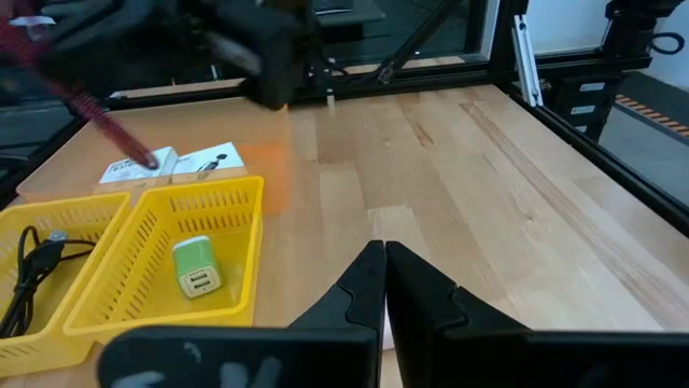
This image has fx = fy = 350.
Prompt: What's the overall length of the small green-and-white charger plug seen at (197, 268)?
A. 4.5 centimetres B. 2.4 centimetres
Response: A.

